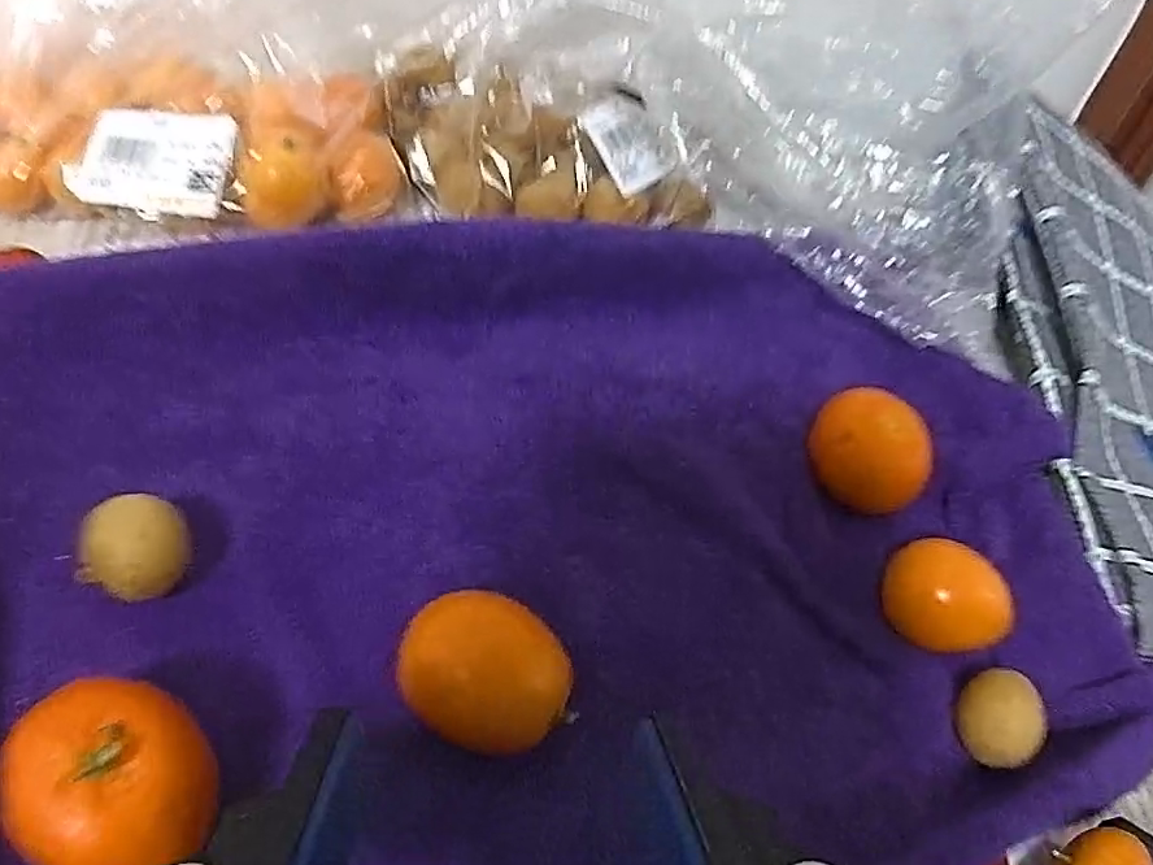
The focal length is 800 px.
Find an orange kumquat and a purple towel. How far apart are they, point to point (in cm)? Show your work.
Orange kumquat: pixel (483, 670), depth ≈ 15.7 cm
Purple towel: pixel (461, 408), depth ≈ 22.7 cm
Difference across the image ≈ 6.3 cm
Depth difference = 22.7 - 15.7 = 7.0 cm
Total distance = sqrt(difference across the image^2 + depth difference^2) = sqrt(6.3^2 + 7.0^2) = 9.4 cm
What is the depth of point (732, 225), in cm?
25.4
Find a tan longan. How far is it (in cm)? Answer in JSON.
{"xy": [136, 544], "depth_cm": 16.5}
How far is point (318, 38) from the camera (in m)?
0.259
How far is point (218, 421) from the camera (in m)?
0.209
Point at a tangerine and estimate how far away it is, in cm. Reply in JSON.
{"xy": [107, 785], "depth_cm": 12.1}
